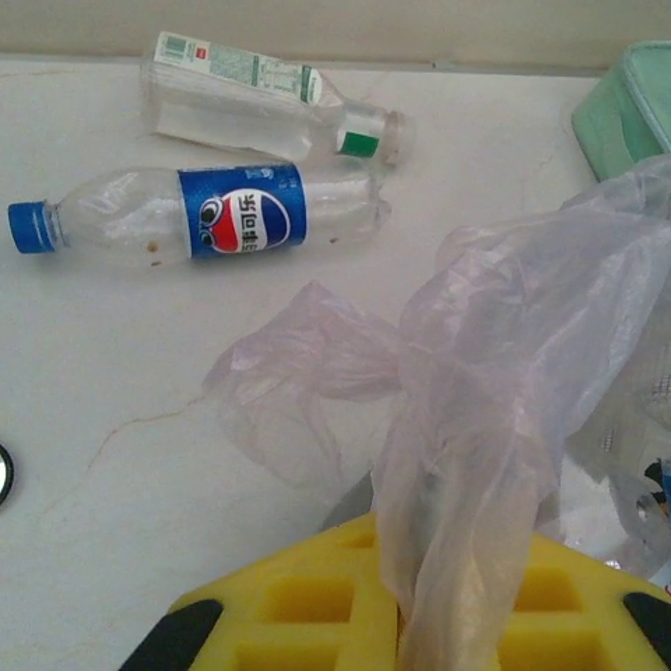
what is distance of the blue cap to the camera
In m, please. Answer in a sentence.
It's about 0.314 meters away.

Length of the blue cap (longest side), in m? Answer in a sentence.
I'd say 0.029 meters.

